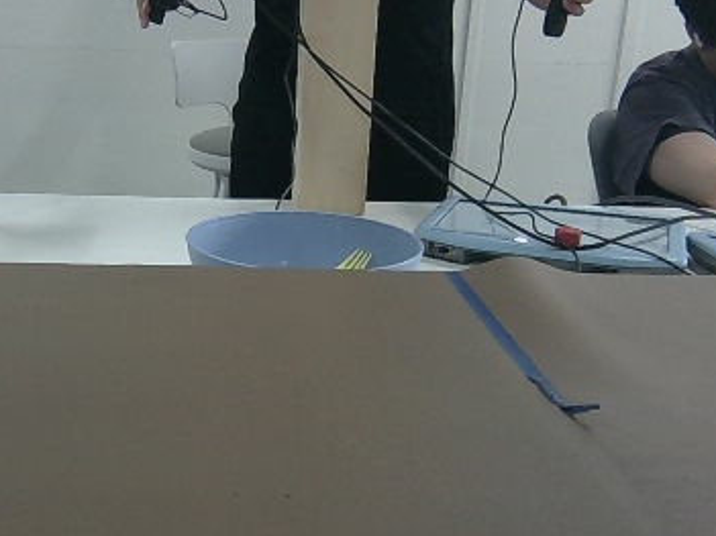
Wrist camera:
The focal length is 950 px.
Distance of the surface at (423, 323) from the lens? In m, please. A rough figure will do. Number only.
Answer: 0.60
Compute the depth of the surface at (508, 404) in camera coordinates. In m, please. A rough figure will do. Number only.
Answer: 0.49
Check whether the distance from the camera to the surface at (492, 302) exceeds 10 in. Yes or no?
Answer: yes
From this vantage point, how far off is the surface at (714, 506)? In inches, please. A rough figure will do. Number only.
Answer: 16
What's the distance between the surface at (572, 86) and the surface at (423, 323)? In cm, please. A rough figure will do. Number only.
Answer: 214
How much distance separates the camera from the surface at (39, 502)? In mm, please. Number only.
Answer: 365
